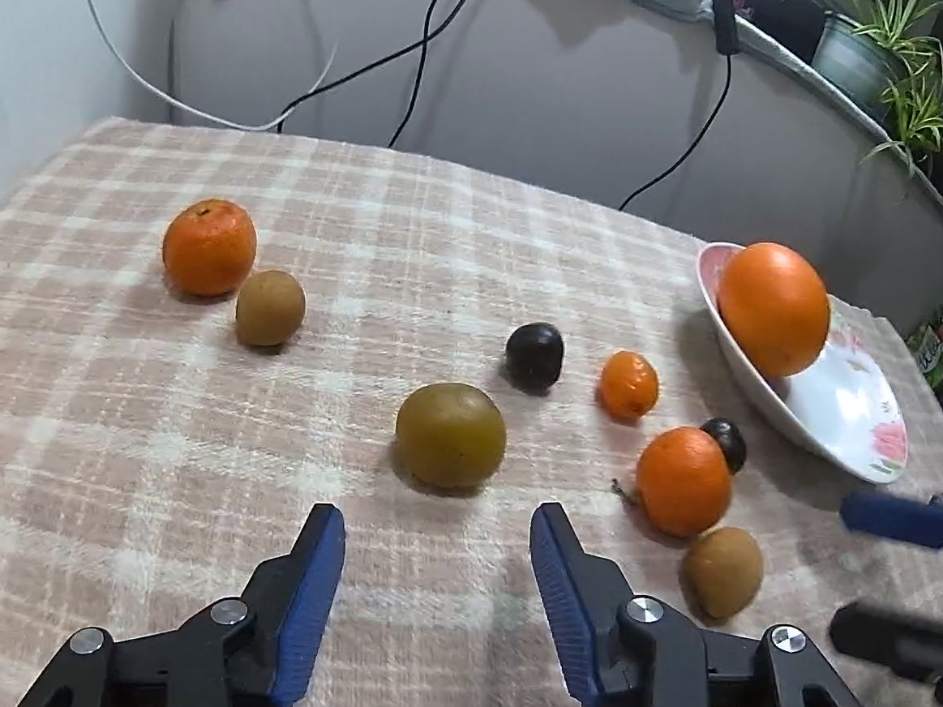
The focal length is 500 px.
Operator: Compared with the olive-green round fruit seen at (447,425), does the bigger orange seen at (772,297) have more room between it and the photo's top edge?
Robot: no
Operator: Which side of the olive-green round fruit seen at (447,425) needs a block so the bigger orange seen at (772,297) can't slide sideways into it, right or left, from the camera's view?
Robot: right
Operator: In a copy of this image mirrored left-to-right, is the bigger orange seen at (772,297) to the left or right of the olive-green round fruit seen at (447,425)?
Robot: left
Operator: Suppose the arm on whichever side of the frame is closer handles the plate seen at (839,410). Is that the left-side arm?
Robot: no
